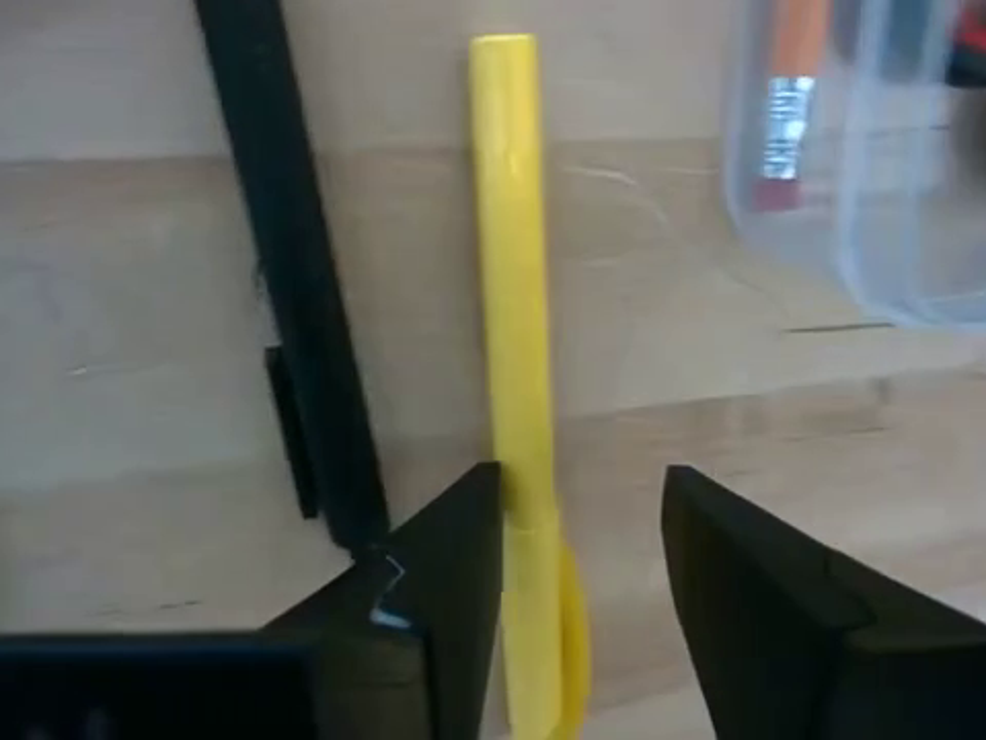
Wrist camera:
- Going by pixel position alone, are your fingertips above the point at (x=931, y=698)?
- Yes.
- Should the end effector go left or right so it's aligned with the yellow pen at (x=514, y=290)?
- Pretty sure it's left.
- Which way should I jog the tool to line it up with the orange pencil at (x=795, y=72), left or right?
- That's right.
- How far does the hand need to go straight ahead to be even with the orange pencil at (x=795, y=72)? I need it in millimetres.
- 23mm from the fingertips.
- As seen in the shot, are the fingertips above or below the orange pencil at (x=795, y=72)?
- In the shot, the fingertips are below the orange pencil at (x=795, y=72).
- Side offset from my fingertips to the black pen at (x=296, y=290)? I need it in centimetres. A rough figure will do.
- Around 4cm to the left.
